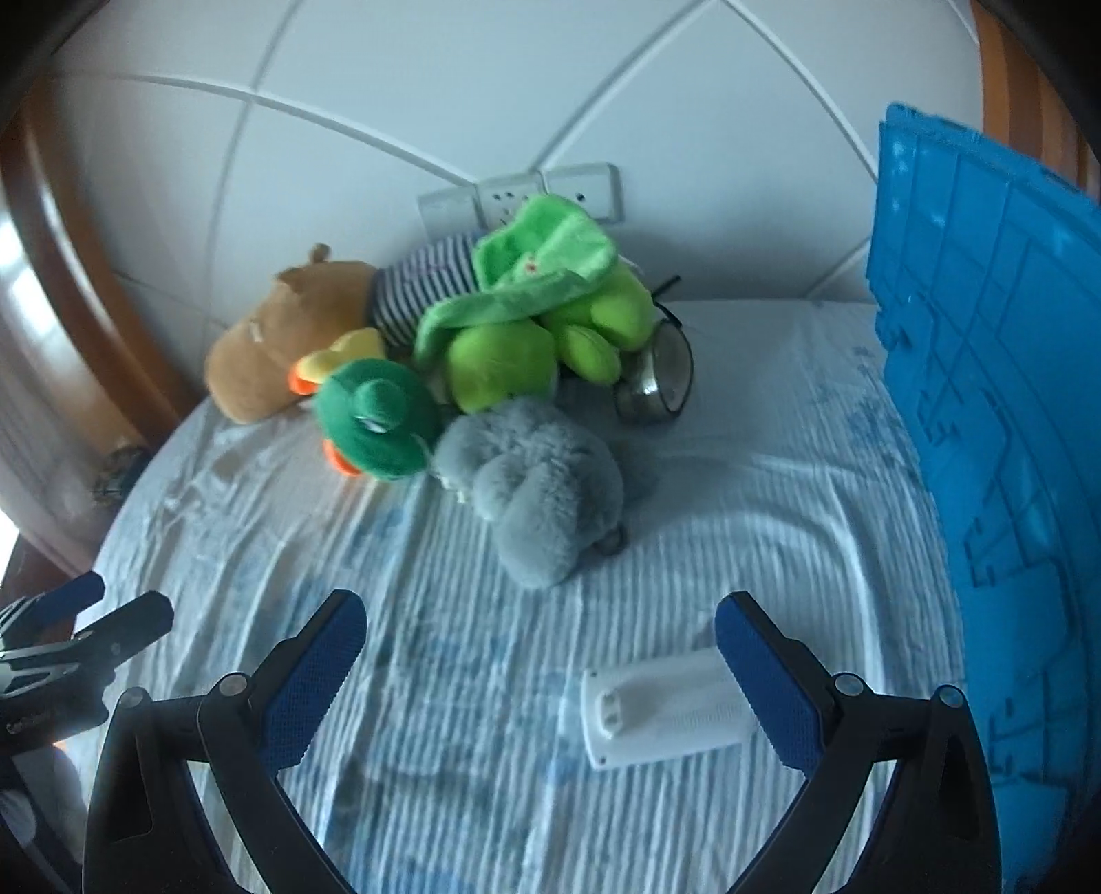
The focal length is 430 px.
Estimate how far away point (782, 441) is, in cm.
33.0
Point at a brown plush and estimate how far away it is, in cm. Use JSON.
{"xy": [315, 302], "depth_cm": 38.0}
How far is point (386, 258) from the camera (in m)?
0.512
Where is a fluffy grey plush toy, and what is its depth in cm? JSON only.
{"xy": [552, 488], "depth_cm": 27.4}
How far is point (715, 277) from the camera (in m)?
0.519
